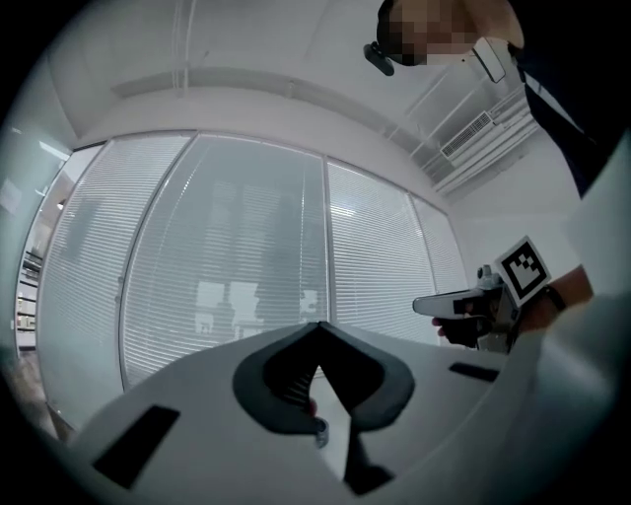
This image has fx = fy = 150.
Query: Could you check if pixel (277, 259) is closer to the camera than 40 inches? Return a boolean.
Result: True
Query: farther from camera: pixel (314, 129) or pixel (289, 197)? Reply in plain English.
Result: My answer is pixel (314, 129).
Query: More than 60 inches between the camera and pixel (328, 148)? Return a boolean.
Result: False
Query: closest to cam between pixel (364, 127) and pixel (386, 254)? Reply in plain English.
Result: Pixel (386, 254) is closest.
